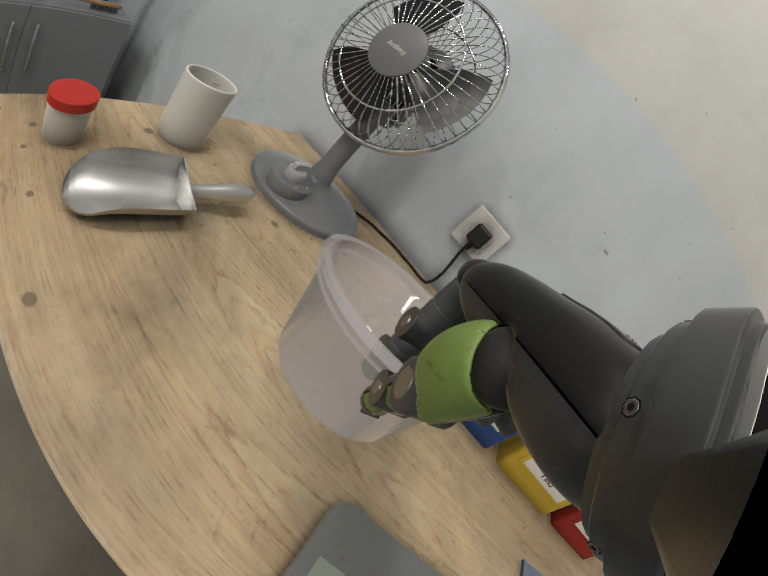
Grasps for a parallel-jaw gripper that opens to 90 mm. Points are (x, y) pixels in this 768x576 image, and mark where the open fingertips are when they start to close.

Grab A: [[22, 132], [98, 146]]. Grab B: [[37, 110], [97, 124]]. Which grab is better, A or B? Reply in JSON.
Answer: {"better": "B", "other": "slips"}

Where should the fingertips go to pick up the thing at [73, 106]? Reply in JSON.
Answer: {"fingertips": [[34, 110], [100, 122]]}

